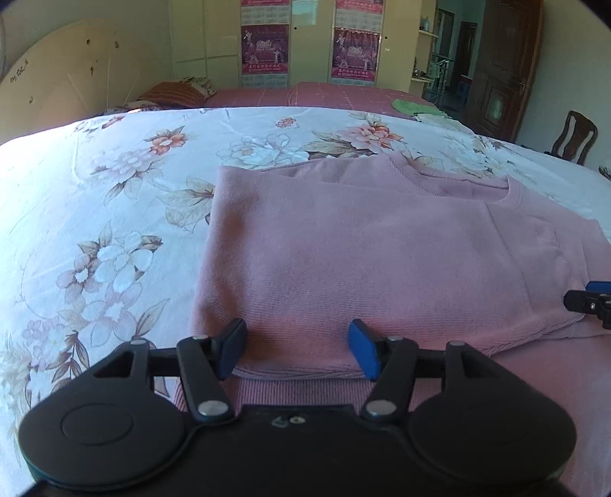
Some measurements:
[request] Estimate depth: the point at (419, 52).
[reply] 83.1 inches
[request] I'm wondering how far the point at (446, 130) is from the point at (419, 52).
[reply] 105.4 inches
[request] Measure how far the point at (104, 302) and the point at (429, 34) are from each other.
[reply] 123.4 inches
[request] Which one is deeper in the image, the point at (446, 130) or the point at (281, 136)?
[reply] the point at (446, 130)
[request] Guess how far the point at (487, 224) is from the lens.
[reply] 8.7 inches
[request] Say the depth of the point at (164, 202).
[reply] 9.9 inches
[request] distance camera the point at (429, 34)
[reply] 74.3 inches
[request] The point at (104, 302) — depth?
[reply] 6.8 inches
